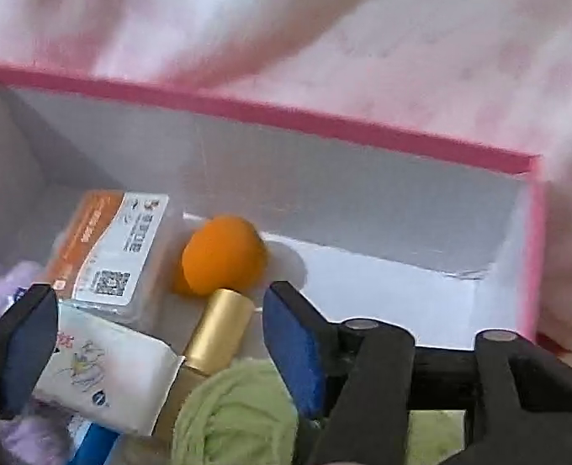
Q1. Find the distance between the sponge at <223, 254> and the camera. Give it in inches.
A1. about 12 inches

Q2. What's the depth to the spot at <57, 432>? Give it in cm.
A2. about 27 centimetres

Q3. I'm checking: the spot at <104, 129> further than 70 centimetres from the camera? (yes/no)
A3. no

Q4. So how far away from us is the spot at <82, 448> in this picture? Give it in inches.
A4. about 11 inches

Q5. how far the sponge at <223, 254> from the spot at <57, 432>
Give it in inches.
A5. about 5 inches

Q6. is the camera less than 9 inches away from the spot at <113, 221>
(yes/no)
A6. no

